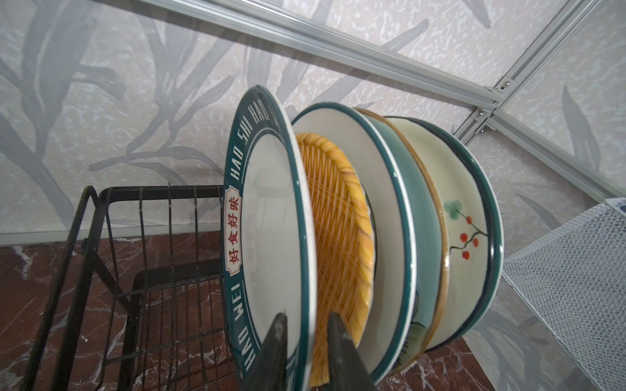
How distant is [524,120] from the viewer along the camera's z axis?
1.532ft

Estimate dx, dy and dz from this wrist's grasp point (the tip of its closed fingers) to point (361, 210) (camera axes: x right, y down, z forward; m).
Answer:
(0.030, -0.044, 0.026)

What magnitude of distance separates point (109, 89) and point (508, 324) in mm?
843

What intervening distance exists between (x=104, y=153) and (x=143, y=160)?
0.165 feet

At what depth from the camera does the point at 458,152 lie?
150 mm

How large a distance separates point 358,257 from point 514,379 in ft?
2.166

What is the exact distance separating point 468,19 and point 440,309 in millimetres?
463

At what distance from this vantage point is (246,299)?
0.203 meters

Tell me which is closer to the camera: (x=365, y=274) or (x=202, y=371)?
(x=365, y=274)

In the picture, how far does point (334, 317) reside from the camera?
8.9 cm

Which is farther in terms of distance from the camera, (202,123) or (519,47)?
(519,47)

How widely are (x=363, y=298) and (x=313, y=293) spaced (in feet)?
0.157

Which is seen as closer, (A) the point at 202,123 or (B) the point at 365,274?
(B) the point at 365,274

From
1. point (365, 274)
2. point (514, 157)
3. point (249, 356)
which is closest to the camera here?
point (365, 274)

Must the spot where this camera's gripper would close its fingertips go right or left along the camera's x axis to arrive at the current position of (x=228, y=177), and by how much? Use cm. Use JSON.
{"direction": "left", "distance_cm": 8.0}

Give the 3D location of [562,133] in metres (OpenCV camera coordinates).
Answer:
(0.490, -0.113, 0.419)

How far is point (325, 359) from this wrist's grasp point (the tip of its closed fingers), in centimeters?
5.5

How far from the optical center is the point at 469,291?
0.139 meters

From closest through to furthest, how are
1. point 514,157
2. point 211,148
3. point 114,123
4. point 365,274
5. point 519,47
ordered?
point 365,274, point 114,123, point 211,148, point 519,47, point 514,157

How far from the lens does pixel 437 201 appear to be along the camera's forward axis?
0.368ft

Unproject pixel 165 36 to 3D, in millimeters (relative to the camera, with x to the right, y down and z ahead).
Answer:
(-171, -182, 267)

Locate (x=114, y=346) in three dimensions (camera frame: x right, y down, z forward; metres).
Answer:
(-0.279, 0.205, 0.321)

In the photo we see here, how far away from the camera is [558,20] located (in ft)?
1.317

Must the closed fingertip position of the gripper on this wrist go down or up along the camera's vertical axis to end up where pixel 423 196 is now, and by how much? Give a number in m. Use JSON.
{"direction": "up", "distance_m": 0.050}

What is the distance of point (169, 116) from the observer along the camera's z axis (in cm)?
33.4

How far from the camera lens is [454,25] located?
36.6 centimetres

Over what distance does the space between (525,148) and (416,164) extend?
0.506 m
